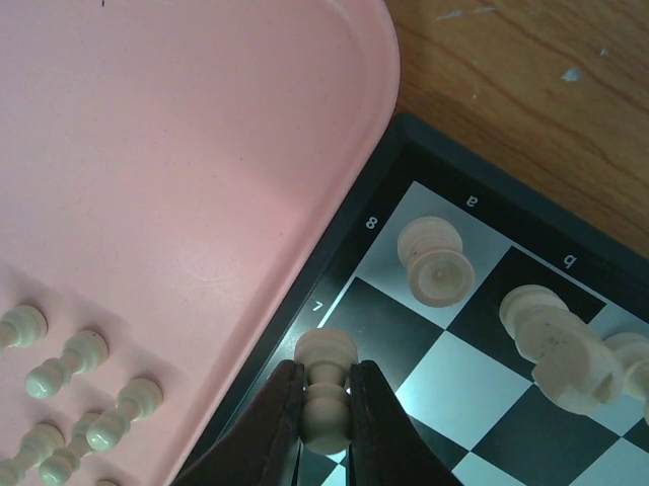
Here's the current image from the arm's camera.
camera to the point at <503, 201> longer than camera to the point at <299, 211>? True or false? False.
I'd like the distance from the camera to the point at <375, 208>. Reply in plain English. The distance between the lens and the point at <375, 208> is 0.113m.
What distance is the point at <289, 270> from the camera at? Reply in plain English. The camera sees the point at <289, 270> at a depth of 0.132m.
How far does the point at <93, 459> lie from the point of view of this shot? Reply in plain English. The depth of the point at <93, 459> is 0.175m.
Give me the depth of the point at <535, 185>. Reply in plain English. From where the picture was taken, the point at <535, 185> is about 0.120m away.
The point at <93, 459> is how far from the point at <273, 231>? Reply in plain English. The point at <273, 231> and the point at <93, 459> sit about 0.138m from each other.
